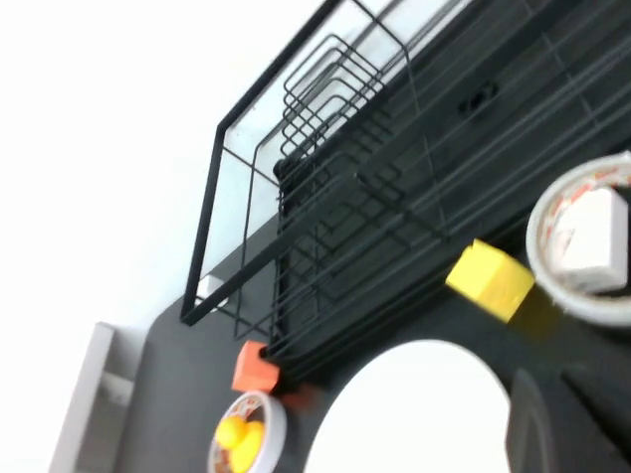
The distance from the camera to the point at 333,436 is 0.465 m.
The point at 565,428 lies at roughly 0.091 m from the camera.
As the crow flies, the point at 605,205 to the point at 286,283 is 0.361 m.
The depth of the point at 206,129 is 0.769 m.
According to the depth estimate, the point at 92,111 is 0.742 m from the camera.
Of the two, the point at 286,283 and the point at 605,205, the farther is the point at 286,283.
